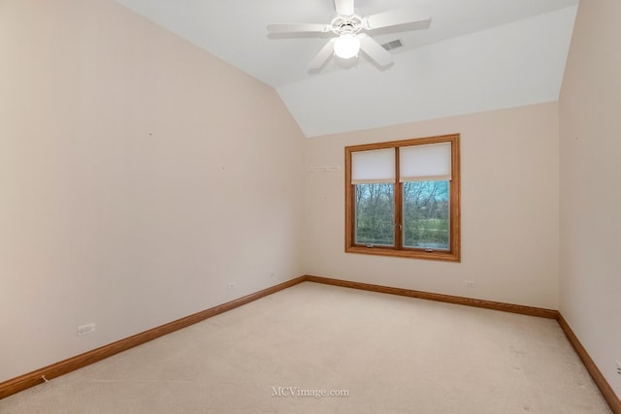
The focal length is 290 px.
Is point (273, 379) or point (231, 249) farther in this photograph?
point (231, 249)

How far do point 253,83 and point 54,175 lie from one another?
8.81ft

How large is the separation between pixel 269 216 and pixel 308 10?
271 centimetres

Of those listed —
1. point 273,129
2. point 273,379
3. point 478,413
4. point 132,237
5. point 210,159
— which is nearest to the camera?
point 478,413

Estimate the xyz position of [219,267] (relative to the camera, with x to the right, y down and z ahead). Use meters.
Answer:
(-1.13, 0.75, 3.67)

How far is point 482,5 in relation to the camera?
264 cm

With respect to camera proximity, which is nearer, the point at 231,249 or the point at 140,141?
the point at 140,141

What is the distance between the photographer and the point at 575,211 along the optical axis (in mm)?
2738

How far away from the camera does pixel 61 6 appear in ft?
7.68

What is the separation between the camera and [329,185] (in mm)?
5059

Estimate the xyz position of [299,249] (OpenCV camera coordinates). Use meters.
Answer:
(-0.20, 0.75, 5.14)

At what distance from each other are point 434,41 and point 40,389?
472 centimetres

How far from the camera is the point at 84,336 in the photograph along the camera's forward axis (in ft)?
8.06

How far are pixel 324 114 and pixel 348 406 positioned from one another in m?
3.97

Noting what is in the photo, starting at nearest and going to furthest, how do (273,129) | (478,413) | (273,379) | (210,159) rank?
(478,413) → (273,379) → (210,159) → (273,129)

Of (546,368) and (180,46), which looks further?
(180,46)

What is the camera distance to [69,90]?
2395 millimetres

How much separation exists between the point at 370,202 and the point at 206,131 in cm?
274

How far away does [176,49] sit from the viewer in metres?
3.19

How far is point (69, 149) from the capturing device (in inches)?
94.0

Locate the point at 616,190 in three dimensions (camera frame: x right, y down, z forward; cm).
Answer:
(194, -10, 186)

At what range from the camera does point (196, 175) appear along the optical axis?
3414 millimetres

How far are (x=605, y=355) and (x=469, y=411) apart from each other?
1.06 metres
